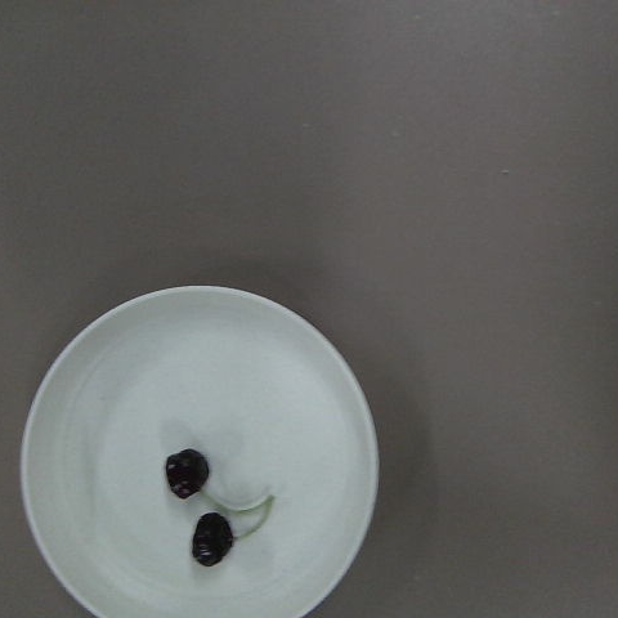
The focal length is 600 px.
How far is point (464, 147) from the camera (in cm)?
34.3
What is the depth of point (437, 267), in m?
0.344
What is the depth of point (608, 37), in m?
0.338
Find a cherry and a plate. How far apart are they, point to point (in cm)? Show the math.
Cherry: pixel (213, 541), depth ≈ 33.3 cm
Plate: pixel (71, 385), depth ≈ 33.8 cm
Gap in the image plane ≈ 11.9 cm
Depth gap = 33.8 − 33.3 = 0.5 cm
Total distance = √(gap in the image plane² + depth gap²) = √(11.9² + 0.5²) = 11.9 cm
